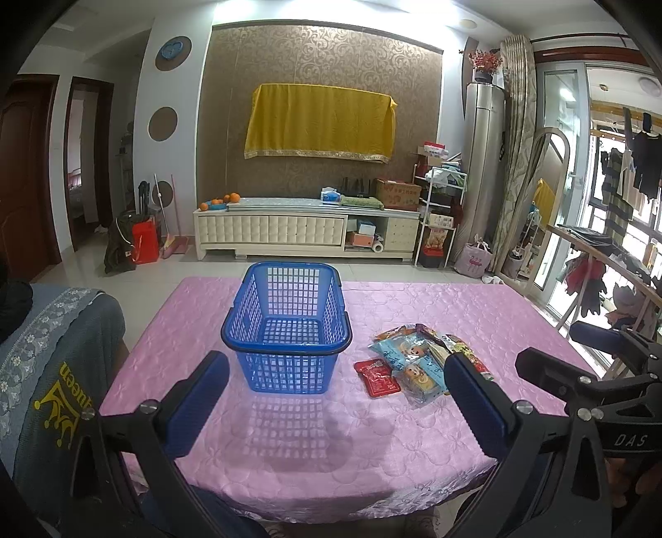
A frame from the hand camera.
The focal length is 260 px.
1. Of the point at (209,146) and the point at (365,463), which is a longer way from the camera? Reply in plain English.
The point at (209,146), I'd say.
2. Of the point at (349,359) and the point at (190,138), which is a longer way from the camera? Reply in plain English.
The point at (190,138), I'd say.
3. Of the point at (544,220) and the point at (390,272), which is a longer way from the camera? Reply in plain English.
The point at (544,220), I'd say.
